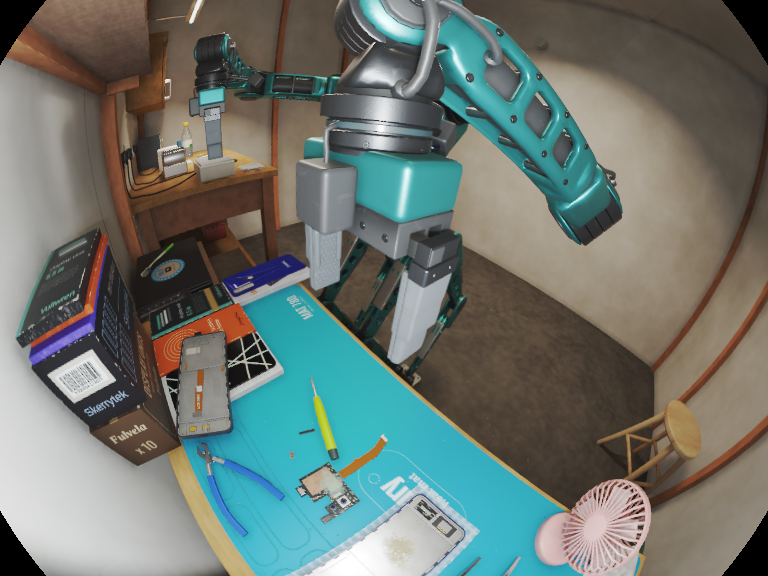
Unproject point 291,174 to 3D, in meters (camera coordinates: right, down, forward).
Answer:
(-0.779, -0.955, 2.023)

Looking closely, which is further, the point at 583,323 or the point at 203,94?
the point at 583,323

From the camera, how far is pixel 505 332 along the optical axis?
148.9cm

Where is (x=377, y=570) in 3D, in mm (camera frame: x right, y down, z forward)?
(-6, 272, 154)

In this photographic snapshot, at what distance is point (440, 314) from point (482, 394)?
48.6 centimetres

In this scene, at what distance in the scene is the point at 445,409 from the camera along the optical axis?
3.463 ft

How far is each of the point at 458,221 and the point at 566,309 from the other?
1.21m

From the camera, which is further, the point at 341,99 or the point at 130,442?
the point at 130,442

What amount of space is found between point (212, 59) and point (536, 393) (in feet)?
5.49

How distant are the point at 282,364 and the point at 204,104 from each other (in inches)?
17.89

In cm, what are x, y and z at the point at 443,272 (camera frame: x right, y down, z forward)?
(3.3, -0.9, 14.4)

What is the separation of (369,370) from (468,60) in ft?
1.18

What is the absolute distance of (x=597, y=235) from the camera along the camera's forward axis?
242 mm

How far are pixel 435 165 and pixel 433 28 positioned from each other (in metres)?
0.07

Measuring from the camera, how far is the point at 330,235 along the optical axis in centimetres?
22.0

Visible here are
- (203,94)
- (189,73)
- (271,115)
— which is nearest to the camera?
(203,94)

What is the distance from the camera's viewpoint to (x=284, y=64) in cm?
140.1

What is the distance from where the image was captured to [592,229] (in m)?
0.23

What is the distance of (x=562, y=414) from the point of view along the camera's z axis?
40.73 inches

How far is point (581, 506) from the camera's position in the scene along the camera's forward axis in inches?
6.32

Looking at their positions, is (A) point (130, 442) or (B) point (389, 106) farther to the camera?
(A) point (130, 442)

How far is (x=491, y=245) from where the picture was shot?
2.14 m

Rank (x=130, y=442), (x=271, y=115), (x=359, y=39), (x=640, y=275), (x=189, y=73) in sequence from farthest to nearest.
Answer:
1. (x=271, y=115)
2. (x=640, y=275)
3. (x=189, y=73)
4. (x=130, y=442)
5. (x=359, y=39)
